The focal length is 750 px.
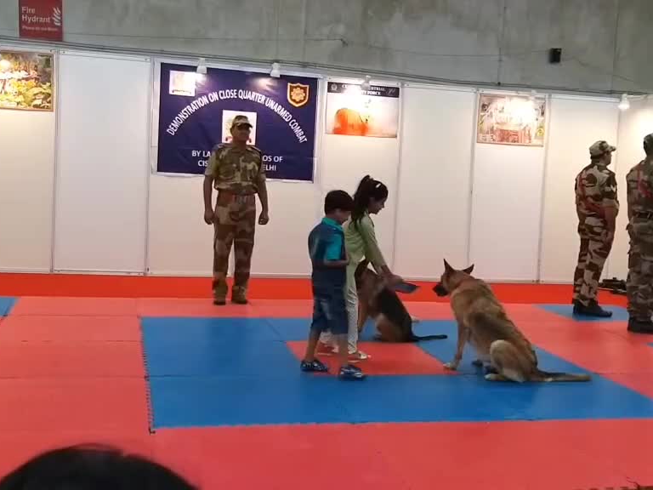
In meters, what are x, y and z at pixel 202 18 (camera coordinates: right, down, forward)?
(-1.92, -3.52, 11.71)

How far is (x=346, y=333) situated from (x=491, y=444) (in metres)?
1.73

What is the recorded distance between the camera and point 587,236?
32.6 feet

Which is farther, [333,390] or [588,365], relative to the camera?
[588,365]

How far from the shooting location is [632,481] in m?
4.08

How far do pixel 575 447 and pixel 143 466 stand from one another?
4.17 meters

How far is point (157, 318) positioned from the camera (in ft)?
27.0

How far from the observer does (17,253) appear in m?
11.4

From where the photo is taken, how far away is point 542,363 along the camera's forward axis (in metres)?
7.01

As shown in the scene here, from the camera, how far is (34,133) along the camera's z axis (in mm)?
11248

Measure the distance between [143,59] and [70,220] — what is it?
2677 millimetres

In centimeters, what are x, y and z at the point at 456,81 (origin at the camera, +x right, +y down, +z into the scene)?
(220, -277, 1272)

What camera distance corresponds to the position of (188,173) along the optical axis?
11749 millimetres

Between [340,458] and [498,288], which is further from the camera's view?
[498,288]

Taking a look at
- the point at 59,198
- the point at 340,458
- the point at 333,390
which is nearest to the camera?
the point at 340,458

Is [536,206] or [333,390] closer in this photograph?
[333,390]

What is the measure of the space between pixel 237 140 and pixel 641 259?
499 centimetres

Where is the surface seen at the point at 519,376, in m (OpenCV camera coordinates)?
(1.57, 1.07, 6.09)

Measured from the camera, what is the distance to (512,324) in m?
6.23

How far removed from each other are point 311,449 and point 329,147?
8261mm

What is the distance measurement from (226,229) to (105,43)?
13.2 ft

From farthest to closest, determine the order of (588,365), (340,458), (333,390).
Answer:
1. (588,365)
2. (333,390)
3. (340,458)

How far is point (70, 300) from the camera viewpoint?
9.15 meters
